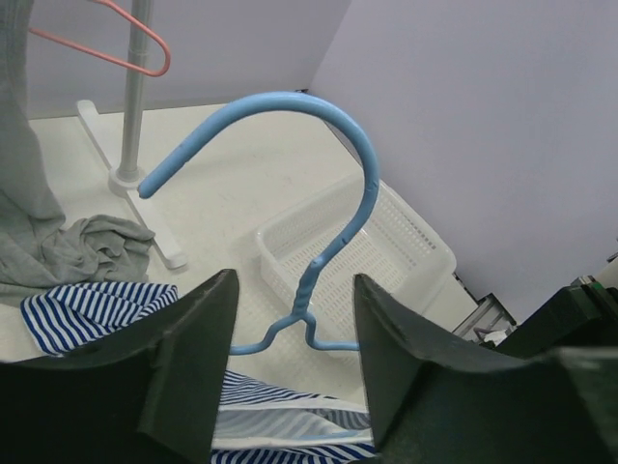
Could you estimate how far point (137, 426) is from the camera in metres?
0.067

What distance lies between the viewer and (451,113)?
0.820m

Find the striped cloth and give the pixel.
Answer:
(280, 416)

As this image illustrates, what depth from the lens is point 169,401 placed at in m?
0.081

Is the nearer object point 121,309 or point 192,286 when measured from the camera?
point 121,309

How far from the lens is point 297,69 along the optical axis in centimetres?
99.9

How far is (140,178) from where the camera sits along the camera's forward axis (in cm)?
63.1

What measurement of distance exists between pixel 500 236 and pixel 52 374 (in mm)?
896

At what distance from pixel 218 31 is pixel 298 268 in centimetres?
50.7

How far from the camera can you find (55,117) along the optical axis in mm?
664

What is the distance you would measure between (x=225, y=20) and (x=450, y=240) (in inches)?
27.12

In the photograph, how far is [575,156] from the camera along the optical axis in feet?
2.230

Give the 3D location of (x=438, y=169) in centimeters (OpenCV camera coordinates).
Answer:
(30.6, -15.4, 87.8)

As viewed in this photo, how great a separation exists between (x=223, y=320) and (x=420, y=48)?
2.857 feet

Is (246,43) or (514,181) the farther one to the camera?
(246,43)

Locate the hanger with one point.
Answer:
(275, 99)

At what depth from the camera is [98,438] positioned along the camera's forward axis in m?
0.059

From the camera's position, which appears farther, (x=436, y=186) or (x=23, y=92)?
(x=436, y=186)

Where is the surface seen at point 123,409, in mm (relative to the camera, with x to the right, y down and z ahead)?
(-30, 28, 61)
